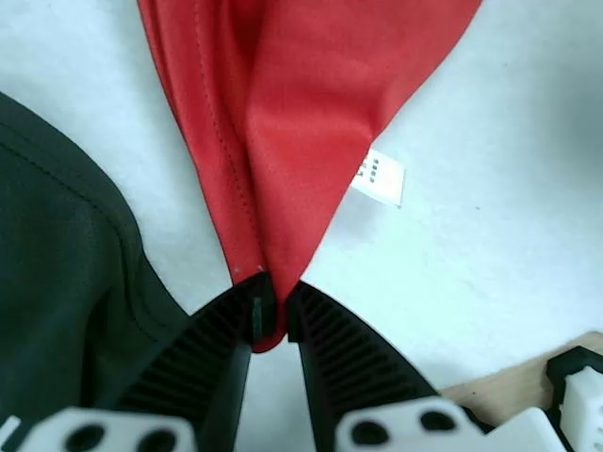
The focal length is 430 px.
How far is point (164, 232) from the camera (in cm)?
15.3
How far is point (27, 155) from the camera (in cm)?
12.5
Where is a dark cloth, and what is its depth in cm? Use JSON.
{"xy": [57, 283], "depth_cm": 12.3}
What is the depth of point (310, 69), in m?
0.120
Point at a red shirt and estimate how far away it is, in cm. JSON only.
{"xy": [301, 94], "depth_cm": 12.2}
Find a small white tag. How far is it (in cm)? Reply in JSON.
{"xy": [382, 178], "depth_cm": 14.1}
